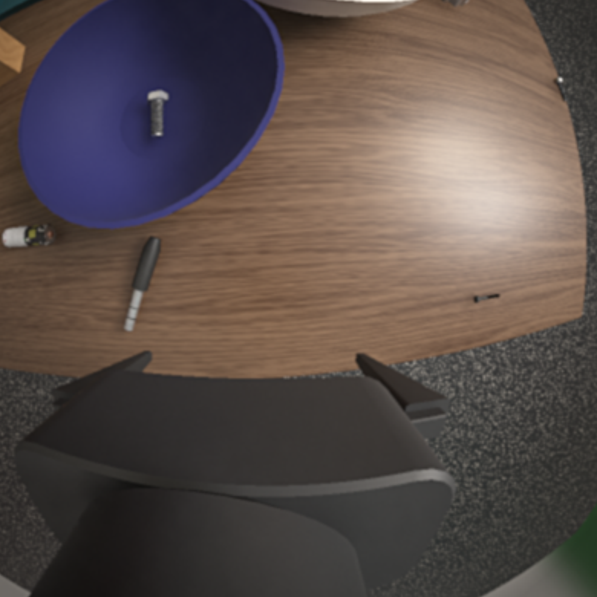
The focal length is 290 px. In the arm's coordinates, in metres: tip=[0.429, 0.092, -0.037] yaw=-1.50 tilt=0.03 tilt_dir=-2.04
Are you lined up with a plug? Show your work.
Plug: pixel (143, 277)
Going straight down, the gripper lands at: (254, 330)
Gap right in the picture: about -0.068 m
Gap up in the picture: about 0.035 m
Picture right, in the arm's axes = (cos(yaw), sin(yaw)) = (cos(-1.50), sin(-1.50)) = (0.071, -0.997)
Picture up, in the arm's axes = (-sin(yaw), cos(yaw)) = (0.997, 0.071)
Move = gap right * picture right + gap up * picture up = -0.068 * (0.071, -0.997) + 0.035 * (0.997, 0.071) = (0.030, 0.070) m
Target = tip + move = (0.429, 0.092) + (0.030, 0.070) = (0.459, 0.162) m
Length of the move = sqrt(0.030^2 + 0.070^2) = 0.076 m
Lined up (within 0.02 m)? 0.076 >= 0.02, so no
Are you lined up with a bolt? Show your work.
Bolt: pixel (158, 112)
Going straight down, the gripper lands at: (254, 330)
Gap right in the picture: about -0.059 m
Gap up in the picture: about 0.138 m
Picture right, in the arm's axes = (cos(yaw), sin(yaw)) = (cos(-1.50), sin(-1.50)) = (0.071, -0.997)
Picture up, in the arm's axes = (-sin(yaw), cos(yaw)) = (0.997, 0.071)
Move = gap right * picture right + gap up * picture up = -0.059 * (0.071, -0.997) + 0.138 * (0.997, 0.071) = (0.133, 0.069) m
Target = tip + move = (0.429, 0.092) + (0.133, 0.069) = (0.562, 0.161) m
Length of the move = sqrt(0.133^2 + 0.069^2) = 0.150 m
Lined up (within 0.02 m)? 0.150 >= 0.02, so no
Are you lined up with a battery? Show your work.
Battery: pixel (29, 236)
Going straight down, the gripper lands at: (254, 330)
Gap right in the picture: about -0.162 m
Gap up in the picture: about 0.065 m
Picture right, in the arm's axes = (cos(yaw), sin(yaw)) = (cos(-1.50), sin(-1.50)) = (0.071, -0.997)
Picture up, in the arm's axes = (-sin(yaw), cos(yaw)) = (0.997, 0.071)
Move = gap right * picture right + gap up * picture up = -0.162 * (0.071, -0.997) + 0.065 * (0.997, 0.071) = (0.053, 0.166) m
Target = tip + move = (0.429, 0.092) + (0.053, 0.166) = (0.482, 0.258) m
Length of the move = sqrt(0.053^2 + 0.166^2) = 0.174 m
Lined up (within 0.02 m)? 0.174 >= 0.02, so no
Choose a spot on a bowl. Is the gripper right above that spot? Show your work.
Bowl: pixel (109, 114)
Going straight down, the gripper lands at: (254, 330)
Gap right in the picture: about -0.101 m
Gap up in the picture: about 0.147 m
Picture right, in the arm's axes = (cos(yaw), sin(yaw)) = (cos(-1.50), sin(-1.50)) = (0.071, -0.997)
Picture up, in the arm's axes = (-sin(yaw), cos(yaw)) = (0.997, 0.071)
Move = gap right * picture right + gap up * picture up = -0.101 * (0.071, -0.997) + 0.147 * (0.997, 0.071) = (0.139, 0.111) m
Target = tip + move = (0.429, 0.092) + (0.139, 0.111) = (0.568, 0.203) m
Length of the move = sqrt(0.139^2 + 0.111^2) = 0.178 m
Lined up (within 0.02 m)? 0.178 >= 0.02, so no
